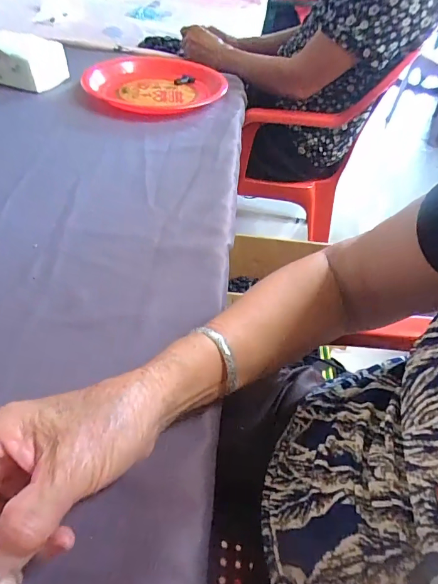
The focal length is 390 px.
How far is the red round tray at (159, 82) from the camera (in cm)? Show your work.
Endpoints: (80, 80), (227, 90)
Actual size ≈ 27.2 cm
Size in pixels = √((227 − 80)² + (90 − 80)²) = 147 px
Depth = focal length × actual size / size in pixels = 390 × 27.2 / 147 = 72.2 cm
